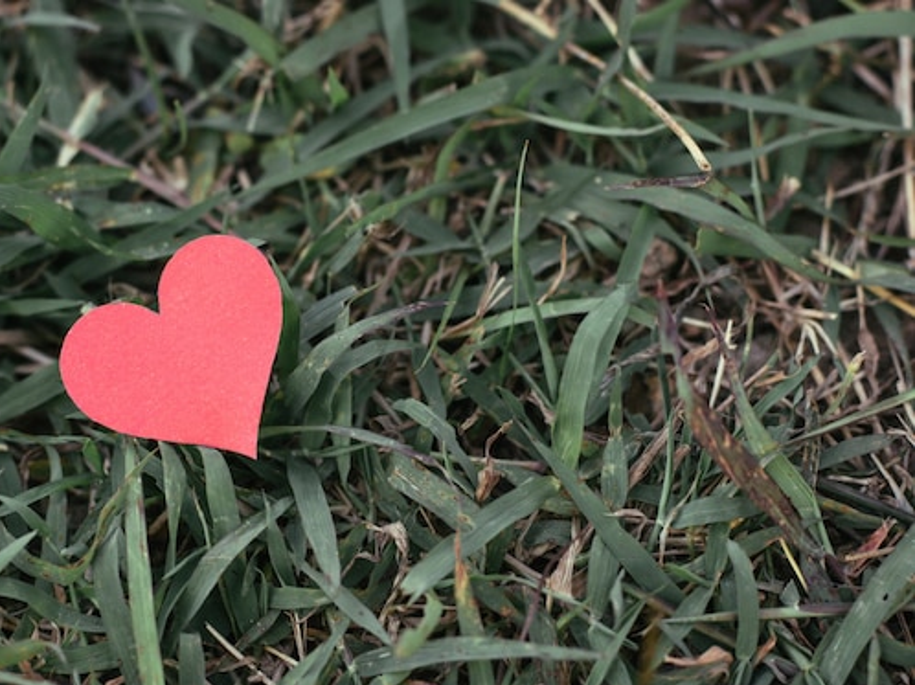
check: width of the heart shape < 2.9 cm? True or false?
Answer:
False
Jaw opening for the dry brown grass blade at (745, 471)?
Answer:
~0.6 cm
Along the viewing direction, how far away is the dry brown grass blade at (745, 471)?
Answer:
~36.7 cm
